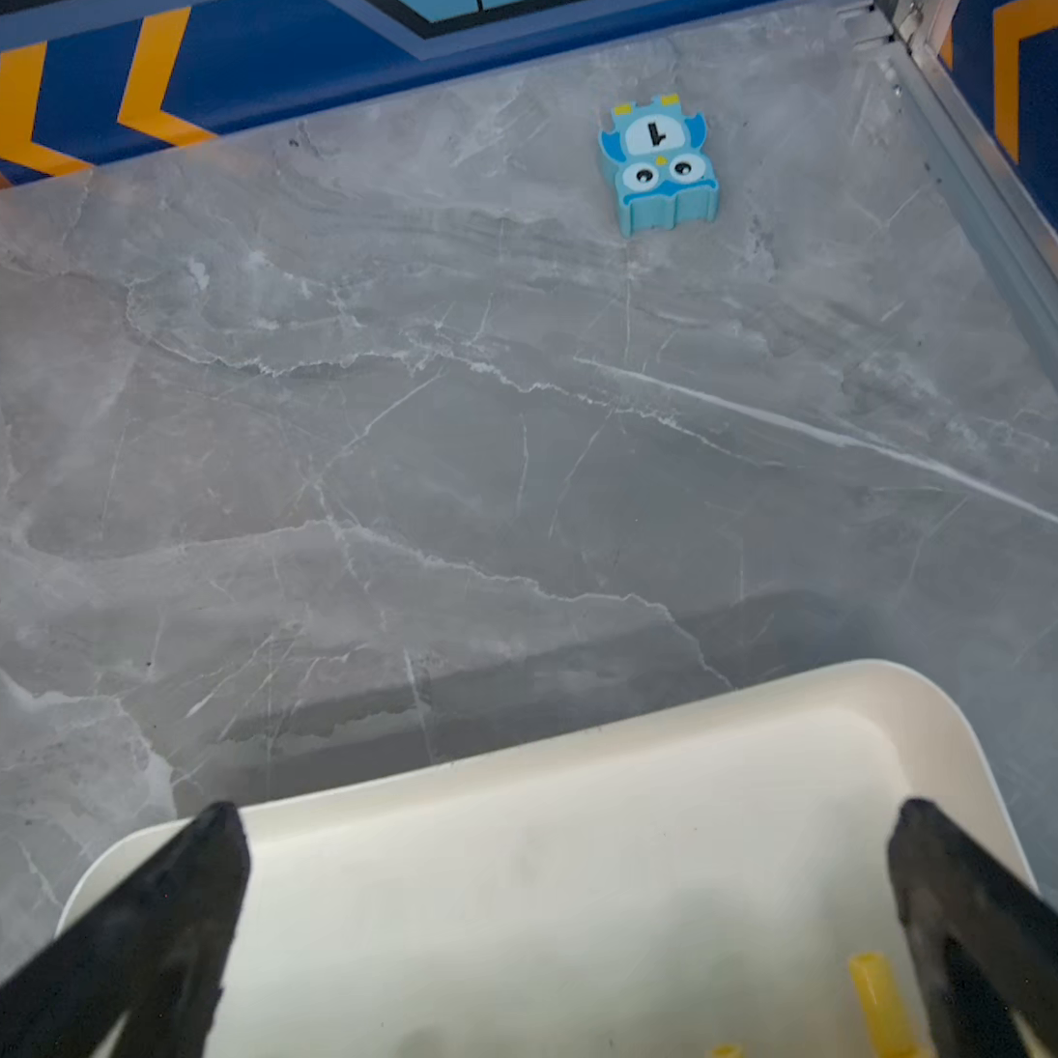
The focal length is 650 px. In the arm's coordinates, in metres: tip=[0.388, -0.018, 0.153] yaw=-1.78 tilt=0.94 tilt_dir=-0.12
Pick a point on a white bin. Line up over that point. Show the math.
White bin: pixel (563, 752)
Spot straight below the gripper: (615, 826)
Offset right in the picture ≈ -0.015 m
Offset up in the picture ≈ 0.019 m
Picture right, in the arm's axes = (cos(yaw), sin(yaw)) = (cos(-1.78), sin(-1.78)) = (-0.208, -0.978)
Picture up, in the arm's axes = (-sin(yaw), cos(yaw)) = (0.978, -0.208)
Move = offset right × picture right + offset up × picture up = -0.015 × (-0.208, -0.978) + 0.019 × (0.978, -0.208) = (0.022, 0.011) m
New position = tip + move = (0.388, -0.018) + (0.022, 0.011) = (0.410, -0.007) m
Distance to move = √(0.022² + 0.011²) = 0.025 m
Lined up already (within 0.02 m)? 0.025 ≥ 0.02, so no
